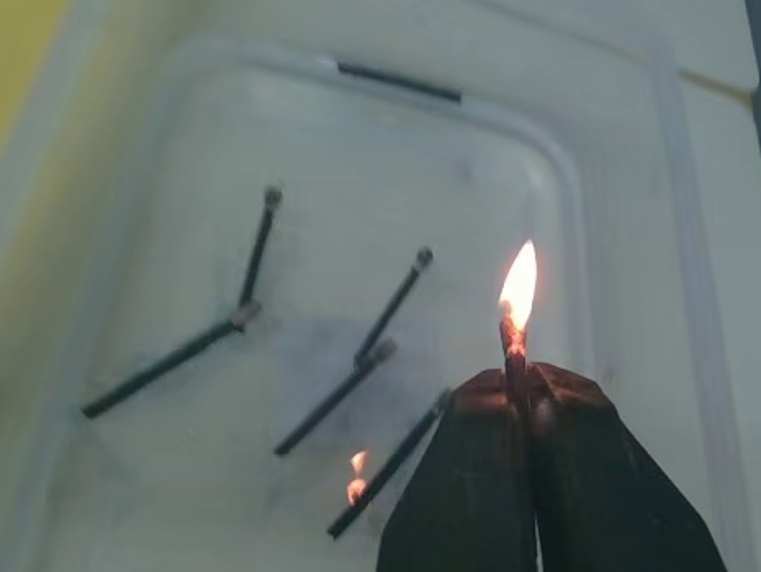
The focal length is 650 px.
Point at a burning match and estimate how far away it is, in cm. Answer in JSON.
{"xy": [247, 310], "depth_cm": 16.5}
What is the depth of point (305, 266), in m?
0.18
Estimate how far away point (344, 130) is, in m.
0.20
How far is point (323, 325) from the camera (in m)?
0.17
